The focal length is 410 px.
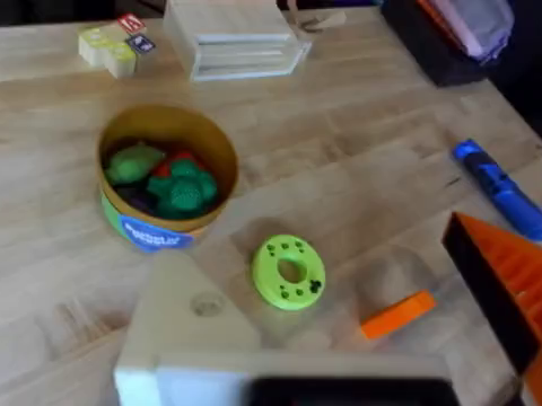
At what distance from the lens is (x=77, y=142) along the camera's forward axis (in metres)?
0.475

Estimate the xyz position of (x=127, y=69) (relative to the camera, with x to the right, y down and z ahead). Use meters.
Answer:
(-0.191, -0.177, 0.541)

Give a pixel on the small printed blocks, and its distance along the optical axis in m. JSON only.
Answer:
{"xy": [115, 45], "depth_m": 0.532}

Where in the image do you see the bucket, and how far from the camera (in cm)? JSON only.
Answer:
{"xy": [168, 188], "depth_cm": 39.0}

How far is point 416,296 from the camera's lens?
449mm

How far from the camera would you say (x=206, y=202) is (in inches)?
15.67

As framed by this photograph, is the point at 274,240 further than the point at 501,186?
No

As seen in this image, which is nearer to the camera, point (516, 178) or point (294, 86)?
point (294, 86)

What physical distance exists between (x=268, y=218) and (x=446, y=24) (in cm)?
58.5

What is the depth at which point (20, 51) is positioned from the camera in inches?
19.91

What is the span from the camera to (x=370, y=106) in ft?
2.391

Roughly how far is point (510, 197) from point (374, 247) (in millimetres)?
293

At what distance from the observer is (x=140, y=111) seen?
0.416m

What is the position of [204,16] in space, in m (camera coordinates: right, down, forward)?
(-0.095, -0.269, 0.593)

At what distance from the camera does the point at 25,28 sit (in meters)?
0.524

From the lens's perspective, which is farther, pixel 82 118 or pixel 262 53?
pixel 262 53

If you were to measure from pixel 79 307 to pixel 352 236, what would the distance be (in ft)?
1.144

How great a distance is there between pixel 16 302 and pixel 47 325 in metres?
0.036

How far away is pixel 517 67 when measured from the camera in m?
1.698
